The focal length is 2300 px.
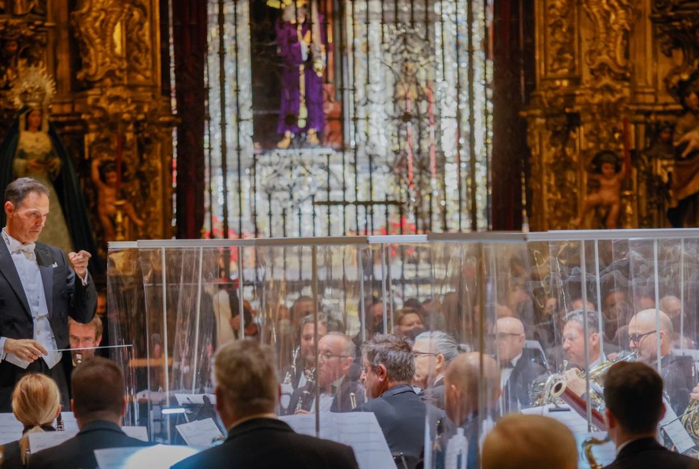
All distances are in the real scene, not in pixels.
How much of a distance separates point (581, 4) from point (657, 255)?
11.8 meters

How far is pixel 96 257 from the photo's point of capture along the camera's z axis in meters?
19.3

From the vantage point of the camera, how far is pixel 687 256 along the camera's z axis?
8.67 m

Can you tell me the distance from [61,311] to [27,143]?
8874 mm

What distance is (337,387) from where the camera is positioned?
30.7 feet

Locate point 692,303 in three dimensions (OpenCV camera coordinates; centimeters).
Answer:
(129, 26, 869)

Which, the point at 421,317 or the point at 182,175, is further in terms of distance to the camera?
the point at 182,175

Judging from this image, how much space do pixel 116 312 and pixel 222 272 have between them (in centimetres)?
45

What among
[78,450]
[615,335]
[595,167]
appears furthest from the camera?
[595,167]

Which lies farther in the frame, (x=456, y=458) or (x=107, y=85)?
(x=107, y=85)

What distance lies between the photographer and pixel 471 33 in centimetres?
2009

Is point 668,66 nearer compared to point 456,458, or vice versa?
point 456,458

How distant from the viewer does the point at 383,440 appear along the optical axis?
8.08m

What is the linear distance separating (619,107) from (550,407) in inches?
473

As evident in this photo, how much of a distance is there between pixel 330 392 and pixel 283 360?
28.0 inches

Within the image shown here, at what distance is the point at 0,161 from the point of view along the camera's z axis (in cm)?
1901

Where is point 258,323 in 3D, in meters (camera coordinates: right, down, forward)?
(-0.34, 0.34, 8.68)

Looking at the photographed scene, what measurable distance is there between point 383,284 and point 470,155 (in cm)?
1026

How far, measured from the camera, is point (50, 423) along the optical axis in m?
8.06

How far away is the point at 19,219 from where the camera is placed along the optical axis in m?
9.89

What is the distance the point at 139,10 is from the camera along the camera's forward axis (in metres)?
20.1

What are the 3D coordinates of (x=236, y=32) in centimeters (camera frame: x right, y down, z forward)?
(-103, -185, 2106)

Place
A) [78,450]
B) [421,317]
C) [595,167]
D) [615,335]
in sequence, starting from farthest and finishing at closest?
[595,167] > [421,317] > [615,335] > [78,450]
